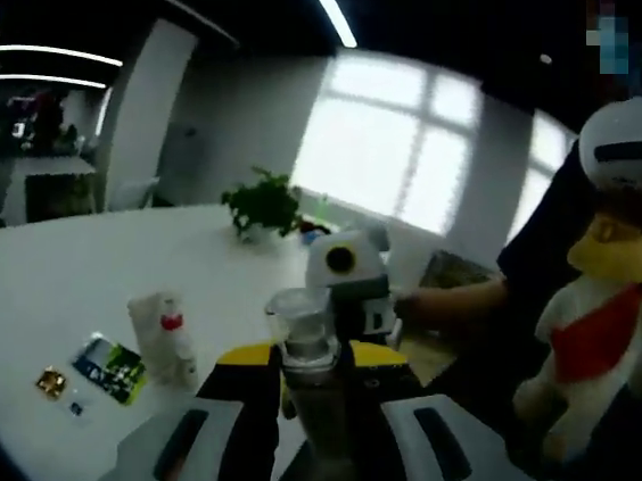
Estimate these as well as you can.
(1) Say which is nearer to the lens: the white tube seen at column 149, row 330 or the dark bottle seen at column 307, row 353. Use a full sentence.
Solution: Out of the white tube seen at column 149, row 330 and the dark bottle seen at column 307, row 353, closest to the camera is the dark bottle.
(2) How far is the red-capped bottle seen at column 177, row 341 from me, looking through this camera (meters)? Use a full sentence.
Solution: In camera coordinates, the red-capped bottle seen at column 177, row 341 has a depth of 0.30 m.
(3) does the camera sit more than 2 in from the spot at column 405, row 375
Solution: Yes
